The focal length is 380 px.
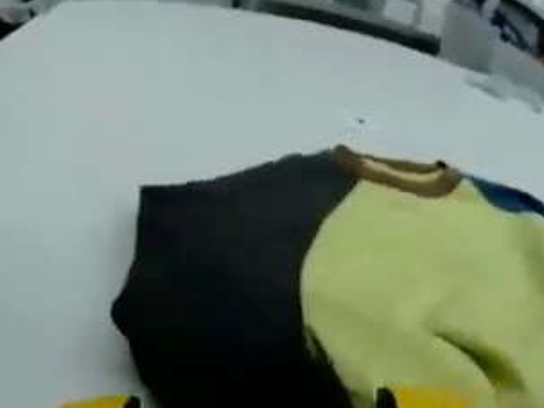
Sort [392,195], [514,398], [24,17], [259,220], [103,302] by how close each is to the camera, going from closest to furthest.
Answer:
[514,398], [103,302], [259,220], [392,195], [24,17]

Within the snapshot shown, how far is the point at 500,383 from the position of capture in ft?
0.442

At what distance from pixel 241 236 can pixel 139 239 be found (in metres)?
0.057

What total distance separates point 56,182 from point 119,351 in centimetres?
13.2

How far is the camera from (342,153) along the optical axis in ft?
1.036

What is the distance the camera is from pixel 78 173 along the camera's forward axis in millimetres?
236

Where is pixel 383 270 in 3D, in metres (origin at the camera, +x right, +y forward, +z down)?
(0.068, 0.222, 0.040)

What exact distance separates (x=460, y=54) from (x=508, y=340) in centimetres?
191.9

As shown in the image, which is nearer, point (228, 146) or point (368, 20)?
point (228, 146)

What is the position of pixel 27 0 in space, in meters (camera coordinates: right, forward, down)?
(-1.179, 1.396, -1.021)

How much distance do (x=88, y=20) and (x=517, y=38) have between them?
355.8 centimetres

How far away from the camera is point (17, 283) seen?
6.18 inches

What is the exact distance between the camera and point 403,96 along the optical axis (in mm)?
555

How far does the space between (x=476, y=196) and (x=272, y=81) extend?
0.891ft

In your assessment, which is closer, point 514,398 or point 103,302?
point 514,398

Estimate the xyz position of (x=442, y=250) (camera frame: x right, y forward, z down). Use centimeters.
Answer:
(12.2, 25.2, 3.2)

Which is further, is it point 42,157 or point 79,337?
point 42,157

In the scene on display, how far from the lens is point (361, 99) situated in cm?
48.2

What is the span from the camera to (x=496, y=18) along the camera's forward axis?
2.620 metres

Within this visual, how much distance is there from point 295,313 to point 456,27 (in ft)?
6.792

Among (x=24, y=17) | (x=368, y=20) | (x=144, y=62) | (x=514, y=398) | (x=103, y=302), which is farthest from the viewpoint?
(x=368, y=20)

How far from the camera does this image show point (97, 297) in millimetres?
166

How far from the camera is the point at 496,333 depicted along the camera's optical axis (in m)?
0.168
